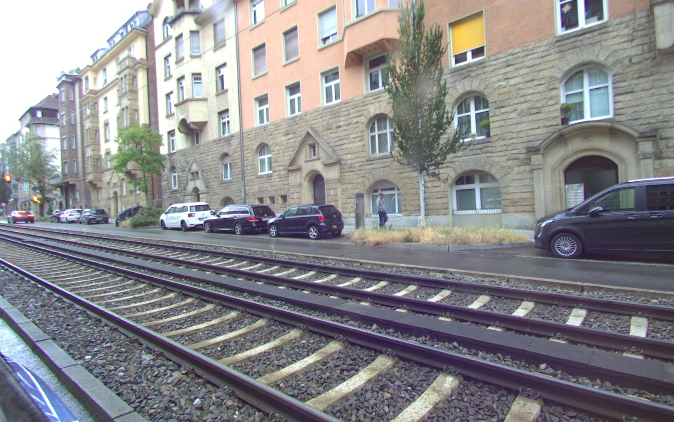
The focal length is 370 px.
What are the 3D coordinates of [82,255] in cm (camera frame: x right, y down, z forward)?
(-849, 143, 1244)

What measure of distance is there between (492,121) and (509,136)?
36.3 inches

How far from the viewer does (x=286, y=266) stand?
9425 mm

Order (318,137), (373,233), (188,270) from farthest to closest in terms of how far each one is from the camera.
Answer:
(318,137) → (373,233) → (188,270)

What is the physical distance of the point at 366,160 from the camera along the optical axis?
1911cm

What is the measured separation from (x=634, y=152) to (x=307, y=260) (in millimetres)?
11181

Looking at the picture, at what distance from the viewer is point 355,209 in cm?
1679

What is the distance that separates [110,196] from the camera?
42.9 metres

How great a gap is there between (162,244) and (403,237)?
32.3ft

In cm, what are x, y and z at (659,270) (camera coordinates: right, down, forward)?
(686, 122, 795)

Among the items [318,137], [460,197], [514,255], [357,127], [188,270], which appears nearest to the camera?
[188,270]

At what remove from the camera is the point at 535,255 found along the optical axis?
33.1 ft

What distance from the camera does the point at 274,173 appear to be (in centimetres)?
2397

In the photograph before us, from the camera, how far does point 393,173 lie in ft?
59.5

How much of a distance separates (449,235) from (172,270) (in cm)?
821

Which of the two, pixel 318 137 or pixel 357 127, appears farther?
pixel 318 137

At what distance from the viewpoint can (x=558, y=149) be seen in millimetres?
13547

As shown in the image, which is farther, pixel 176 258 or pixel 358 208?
pixel 358 208

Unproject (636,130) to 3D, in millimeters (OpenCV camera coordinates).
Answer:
(9511, -2482, 11823)

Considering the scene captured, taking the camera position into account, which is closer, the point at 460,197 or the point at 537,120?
the point at 537,120

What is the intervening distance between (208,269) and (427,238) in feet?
22.5

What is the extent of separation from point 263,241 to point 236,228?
3.10 meters

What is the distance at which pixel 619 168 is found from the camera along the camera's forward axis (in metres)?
12.9
